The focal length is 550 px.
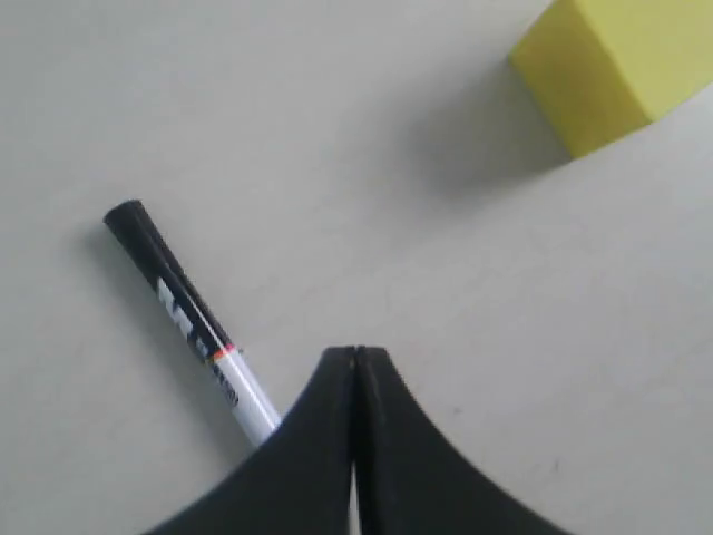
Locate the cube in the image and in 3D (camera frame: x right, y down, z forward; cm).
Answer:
[618,61], at (9.8, -6.7, 20.6)

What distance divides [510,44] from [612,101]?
0.066 m

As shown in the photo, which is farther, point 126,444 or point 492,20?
point 492,20

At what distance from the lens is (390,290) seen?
0.250 meters

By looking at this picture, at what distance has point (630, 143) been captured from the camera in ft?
0.871

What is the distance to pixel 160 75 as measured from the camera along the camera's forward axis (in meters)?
0.247

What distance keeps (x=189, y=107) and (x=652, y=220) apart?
222 millimetres

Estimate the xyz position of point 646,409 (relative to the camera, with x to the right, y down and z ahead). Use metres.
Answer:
(0.136, 0.077, 0.257)

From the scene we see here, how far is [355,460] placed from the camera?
0.332 feet

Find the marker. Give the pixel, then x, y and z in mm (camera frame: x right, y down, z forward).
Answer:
[191, 318], at (-67, 31, 225)

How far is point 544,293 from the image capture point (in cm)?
25.7

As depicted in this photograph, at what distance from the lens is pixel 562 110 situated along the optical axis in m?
0.249

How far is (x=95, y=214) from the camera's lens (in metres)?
0.241

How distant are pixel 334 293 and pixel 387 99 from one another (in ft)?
0.306

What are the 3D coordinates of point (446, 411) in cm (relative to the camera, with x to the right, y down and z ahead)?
(4.1, 7.6, 24.9)

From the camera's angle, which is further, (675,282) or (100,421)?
(675,282)

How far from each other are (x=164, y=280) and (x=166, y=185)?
4.5 centimetres

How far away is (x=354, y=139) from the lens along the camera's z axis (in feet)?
0.832
